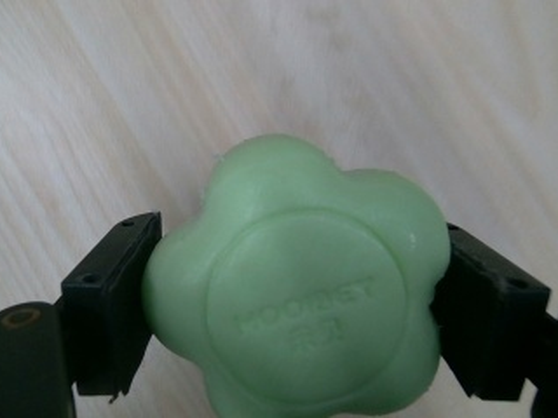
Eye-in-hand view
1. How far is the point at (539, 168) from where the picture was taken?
0.151 metres
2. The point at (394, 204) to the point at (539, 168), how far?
0.109 metres
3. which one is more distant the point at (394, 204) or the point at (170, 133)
the point at (170, 133)
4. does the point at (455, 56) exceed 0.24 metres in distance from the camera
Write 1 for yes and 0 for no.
0
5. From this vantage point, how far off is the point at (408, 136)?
0.142 metres
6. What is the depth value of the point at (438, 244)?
0.078 metres
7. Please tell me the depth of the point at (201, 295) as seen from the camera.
0.070 metres
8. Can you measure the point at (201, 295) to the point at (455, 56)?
0.130 metres
